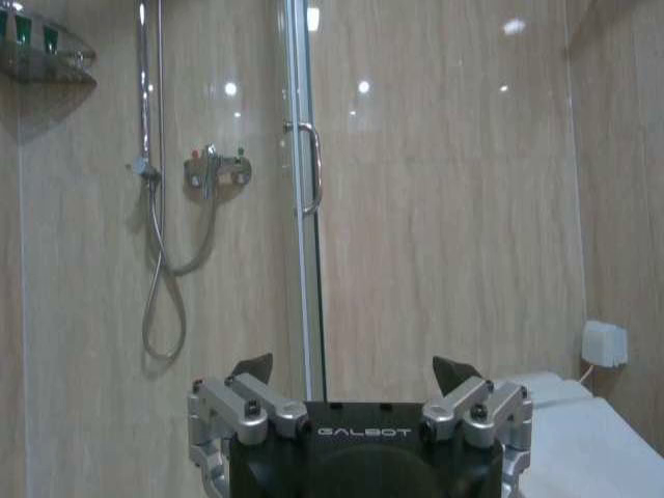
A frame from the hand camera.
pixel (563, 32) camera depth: 135 cm.
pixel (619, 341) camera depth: 115 cm.
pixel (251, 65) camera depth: 113 cm.
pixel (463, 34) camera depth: 128 cm.
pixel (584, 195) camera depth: 130 cm.
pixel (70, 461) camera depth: 95 cm.
